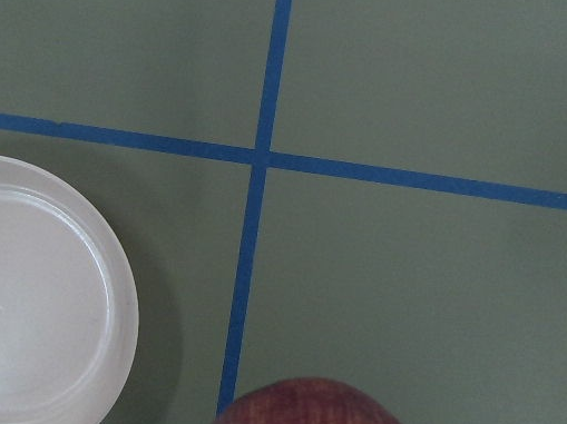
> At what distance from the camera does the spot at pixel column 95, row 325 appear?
332 mm.
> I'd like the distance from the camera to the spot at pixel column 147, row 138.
Its depth is about 335 mm.
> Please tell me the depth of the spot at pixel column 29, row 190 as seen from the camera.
Close to 326 mm.
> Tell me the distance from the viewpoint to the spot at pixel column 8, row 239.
Roughly 333 mm.
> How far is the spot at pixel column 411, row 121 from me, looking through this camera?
Its depth is about 333 mm.
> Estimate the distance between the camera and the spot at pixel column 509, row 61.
Close to 330 mm.
